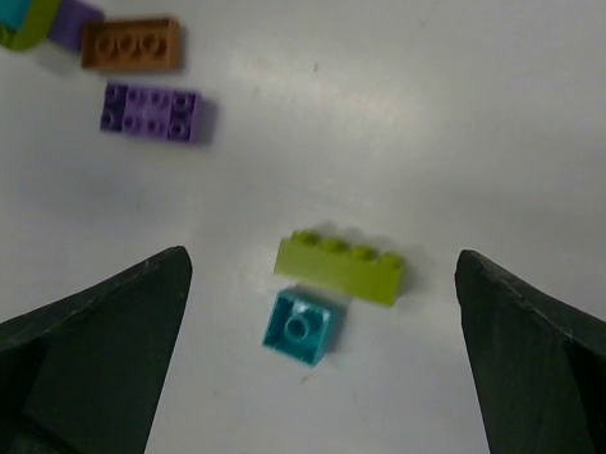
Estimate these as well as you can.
Prompt: Report the distance the lime green brick at x=356, y=271 lies ahead of the fingertips along the gripper's heading. Answer in cm.
Response: 5.1 centimeters

Prompt: The lime green brick at x=356, y=271 - right of the hand or not? True or false?
Response: True

